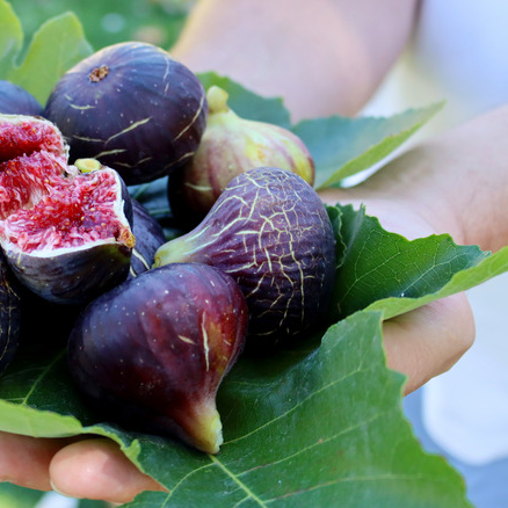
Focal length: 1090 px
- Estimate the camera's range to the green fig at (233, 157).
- 36.1 centimetres
